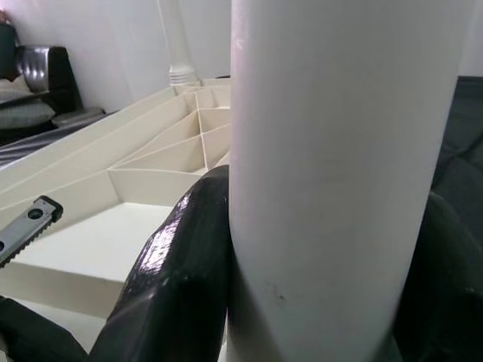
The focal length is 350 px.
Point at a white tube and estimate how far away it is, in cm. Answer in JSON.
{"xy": [312, 141], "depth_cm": 5.3}
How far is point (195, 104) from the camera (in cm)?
57.5
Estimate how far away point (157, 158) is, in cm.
35.8
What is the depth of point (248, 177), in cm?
5.8
